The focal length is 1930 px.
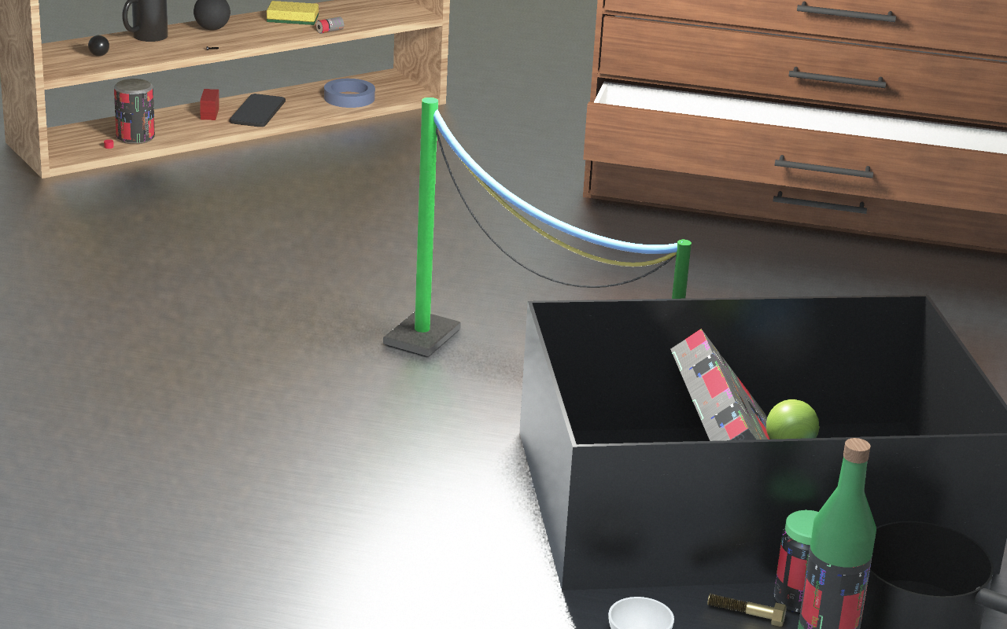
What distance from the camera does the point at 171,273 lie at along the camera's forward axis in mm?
3276

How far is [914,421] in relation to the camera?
2.901 metres

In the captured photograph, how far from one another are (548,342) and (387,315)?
46.1 cm

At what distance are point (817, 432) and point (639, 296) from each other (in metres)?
0.679

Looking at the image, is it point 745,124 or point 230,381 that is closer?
point 230,381

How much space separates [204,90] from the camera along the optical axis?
3885mm

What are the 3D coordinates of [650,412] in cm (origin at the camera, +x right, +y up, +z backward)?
(21.9, -14.6, -287.6)

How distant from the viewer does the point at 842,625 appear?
7.792 ft

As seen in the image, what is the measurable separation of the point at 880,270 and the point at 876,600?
1.109 metres

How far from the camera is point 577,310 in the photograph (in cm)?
277.9

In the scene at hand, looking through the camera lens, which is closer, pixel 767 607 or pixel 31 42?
pixel 767 607

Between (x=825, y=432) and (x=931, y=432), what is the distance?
0.162m

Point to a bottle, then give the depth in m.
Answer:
(840, 549), 2.324 m

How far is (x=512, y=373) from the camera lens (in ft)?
9.931

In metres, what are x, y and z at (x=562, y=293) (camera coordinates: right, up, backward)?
(0.101, 0.036, -3.281)

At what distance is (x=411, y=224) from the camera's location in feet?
11.477

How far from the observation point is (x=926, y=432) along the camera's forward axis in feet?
9.357

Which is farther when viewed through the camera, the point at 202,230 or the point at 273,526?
the point at 202,230
